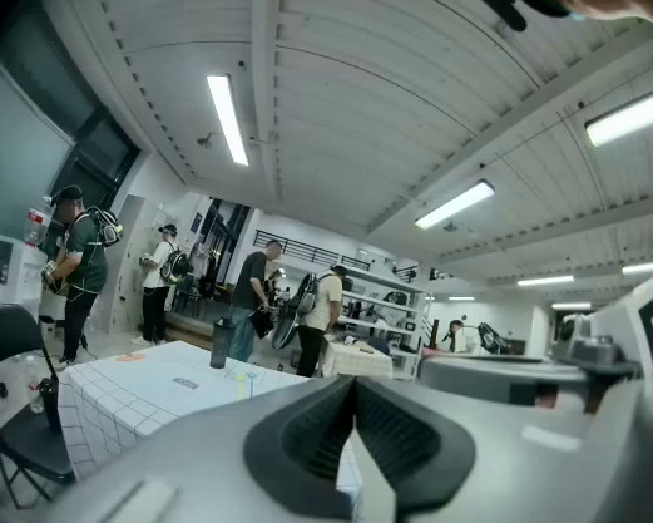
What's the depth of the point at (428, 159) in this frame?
Roughly 180.8 cm from the viewpoint.

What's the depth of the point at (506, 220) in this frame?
Roughly 203.8 cm from the viewpoint.

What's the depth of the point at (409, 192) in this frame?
Roughly 235.4 cm from the viewpoint.

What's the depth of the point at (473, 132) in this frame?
Roughly 127.6 cm from the viewpoint.

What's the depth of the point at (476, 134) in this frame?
Roughly 127.9 cm from the viewpoint.

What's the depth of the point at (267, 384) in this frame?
Roughly 65.1 cm from the viewpoint.

